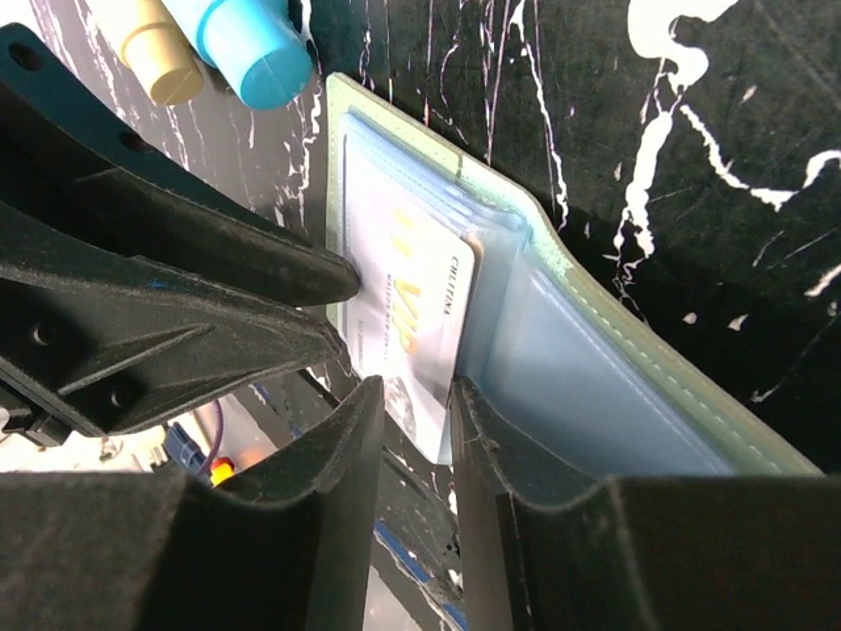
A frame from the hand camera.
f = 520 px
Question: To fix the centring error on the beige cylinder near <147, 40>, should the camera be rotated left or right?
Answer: Left.

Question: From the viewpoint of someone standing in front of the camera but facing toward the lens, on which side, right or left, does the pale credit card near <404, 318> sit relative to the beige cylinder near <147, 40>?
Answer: Left.

